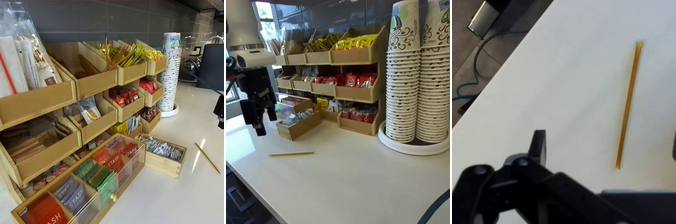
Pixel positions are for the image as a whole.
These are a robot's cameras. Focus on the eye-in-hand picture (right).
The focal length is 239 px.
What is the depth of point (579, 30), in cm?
26.6
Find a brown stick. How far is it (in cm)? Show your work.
Position in the image: (629, 105)
Endpoints: (616, 168), (640, 41)
Size in the image = √((640 − 616)² + (168 − 41)²) = 129 px
Real size ≈ 16.6 cm
Distance from the camera = focal length × real size / size in the image = 239 × 16.6 / 129 = 30.8 cm
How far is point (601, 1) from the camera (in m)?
0.255
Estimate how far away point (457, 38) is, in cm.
112.7
